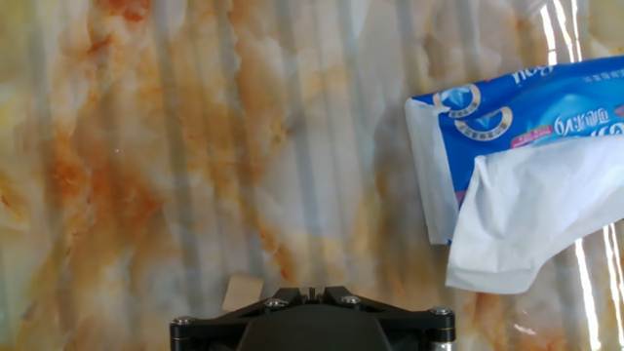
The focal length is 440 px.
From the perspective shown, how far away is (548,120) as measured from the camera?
0.237 metres

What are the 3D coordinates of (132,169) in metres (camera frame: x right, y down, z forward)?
(-0.117, -0.008, 0.282)

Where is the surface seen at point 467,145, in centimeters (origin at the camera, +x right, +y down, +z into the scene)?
(8.4, -2.0, 24.4)

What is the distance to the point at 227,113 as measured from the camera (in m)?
0.287

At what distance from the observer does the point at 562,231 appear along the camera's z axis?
237 mm

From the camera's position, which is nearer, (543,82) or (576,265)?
(543,82)

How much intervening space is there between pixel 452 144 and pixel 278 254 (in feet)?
0.419

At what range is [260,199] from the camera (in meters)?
0.286

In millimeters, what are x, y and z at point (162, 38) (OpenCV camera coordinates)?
(-99, -93, 287)

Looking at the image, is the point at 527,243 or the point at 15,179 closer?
the point at 527,243

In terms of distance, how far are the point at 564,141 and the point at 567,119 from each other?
0.040 ft

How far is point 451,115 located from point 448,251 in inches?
3.57

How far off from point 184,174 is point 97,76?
84 mm

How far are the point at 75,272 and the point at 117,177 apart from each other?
64mm

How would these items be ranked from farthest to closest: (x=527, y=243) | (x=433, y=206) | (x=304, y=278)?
(x=304, y=278), (x=433, y=206), (x=527, y=243)

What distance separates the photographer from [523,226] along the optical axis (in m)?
0.242

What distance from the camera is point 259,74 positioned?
0.950 ft

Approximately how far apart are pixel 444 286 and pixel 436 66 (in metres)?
0.145

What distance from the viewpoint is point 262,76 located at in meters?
0.289

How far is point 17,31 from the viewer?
282 mm

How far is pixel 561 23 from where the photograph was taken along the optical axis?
300 millimetres

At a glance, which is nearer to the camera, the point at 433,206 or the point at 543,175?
the point at 543,175

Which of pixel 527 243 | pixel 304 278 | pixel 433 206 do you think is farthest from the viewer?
pixel 304 278
